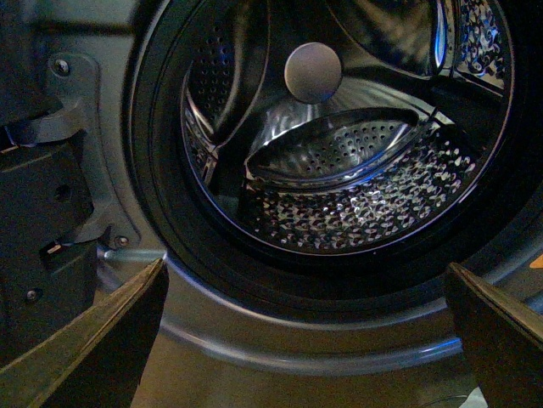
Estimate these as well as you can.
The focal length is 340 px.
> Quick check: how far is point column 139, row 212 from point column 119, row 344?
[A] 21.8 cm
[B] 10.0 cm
[A]
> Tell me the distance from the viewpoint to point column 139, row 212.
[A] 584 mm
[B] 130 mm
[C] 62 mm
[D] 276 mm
[D]
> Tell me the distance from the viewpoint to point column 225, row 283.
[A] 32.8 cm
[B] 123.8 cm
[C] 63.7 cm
[A]
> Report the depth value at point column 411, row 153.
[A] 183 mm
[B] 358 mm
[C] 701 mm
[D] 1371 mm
[C]
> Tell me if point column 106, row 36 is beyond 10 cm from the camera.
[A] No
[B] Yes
[B]
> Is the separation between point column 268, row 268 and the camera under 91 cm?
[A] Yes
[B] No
[A]
